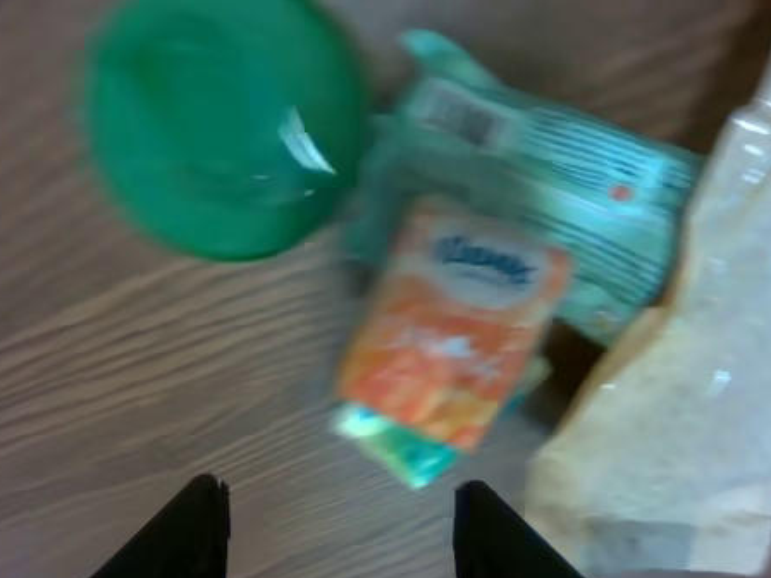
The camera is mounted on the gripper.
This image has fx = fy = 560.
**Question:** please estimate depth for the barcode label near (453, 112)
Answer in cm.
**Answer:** 18 cm

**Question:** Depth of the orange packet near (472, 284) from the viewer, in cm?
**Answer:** 17 cm

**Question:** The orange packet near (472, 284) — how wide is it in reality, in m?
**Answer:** 0.05 m

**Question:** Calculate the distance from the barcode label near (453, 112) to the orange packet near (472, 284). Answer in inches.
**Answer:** 2 in

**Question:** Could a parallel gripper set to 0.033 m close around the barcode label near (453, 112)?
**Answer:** yes

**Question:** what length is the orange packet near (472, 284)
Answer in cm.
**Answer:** 7 cm

